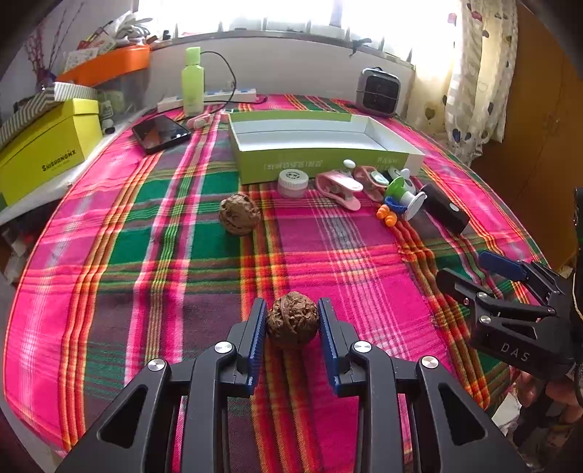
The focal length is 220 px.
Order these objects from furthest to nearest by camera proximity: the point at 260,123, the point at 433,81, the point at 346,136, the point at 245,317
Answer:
the point at 433,81, the point at 346,136, the point at 260,123, the point at 245,317

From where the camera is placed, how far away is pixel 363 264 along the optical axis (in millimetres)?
158

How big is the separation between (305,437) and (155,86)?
2.778 feet

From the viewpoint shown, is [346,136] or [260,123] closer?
[260,123]

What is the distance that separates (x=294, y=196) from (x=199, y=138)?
0.654ft

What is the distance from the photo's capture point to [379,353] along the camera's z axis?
0.07 metres

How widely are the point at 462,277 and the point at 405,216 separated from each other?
83mm

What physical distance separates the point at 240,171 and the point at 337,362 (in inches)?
7.09

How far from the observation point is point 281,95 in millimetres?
544

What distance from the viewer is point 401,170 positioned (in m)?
0.22

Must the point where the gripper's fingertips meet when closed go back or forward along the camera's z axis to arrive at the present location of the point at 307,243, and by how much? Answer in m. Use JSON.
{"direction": "forward", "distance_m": 0.036}

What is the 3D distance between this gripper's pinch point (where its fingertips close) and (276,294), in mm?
12

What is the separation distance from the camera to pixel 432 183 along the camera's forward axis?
0.27 metres

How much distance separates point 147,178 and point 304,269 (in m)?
0.21

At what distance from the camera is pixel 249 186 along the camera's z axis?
0.684 feet

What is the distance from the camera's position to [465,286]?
0.12 metres

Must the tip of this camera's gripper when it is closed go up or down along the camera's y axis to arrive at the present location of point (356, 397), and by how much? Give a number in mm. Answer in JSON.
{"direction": "down", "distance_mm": 45}

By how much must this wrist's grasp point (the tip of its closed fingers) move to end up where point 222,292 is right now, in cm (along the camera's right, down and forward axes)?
(-4.3, -0.7, 0.3)

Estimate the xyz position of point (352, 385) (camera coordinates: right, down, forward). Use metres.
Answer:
(0.021, 0.047, 0.063)

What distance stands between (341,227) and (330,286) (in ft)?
0.20

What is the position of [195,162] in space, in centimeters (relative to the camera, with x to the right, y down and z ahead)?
(-11.4, -10.1, 23.6)

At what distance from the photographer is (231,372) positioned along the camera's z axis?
6.9cm

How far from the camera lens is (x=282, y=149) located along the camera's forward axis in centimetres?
19.2

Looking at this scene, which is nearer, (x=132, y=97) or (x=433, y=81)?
(x=132, y=97)

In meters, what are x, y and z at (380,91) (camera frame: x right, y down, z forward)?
(0.231, -0.404, 0.446)

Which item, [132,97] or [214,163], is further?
[132,97]

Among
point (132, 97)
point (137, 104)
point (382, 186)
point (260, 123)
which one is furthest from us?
point (137, 104)
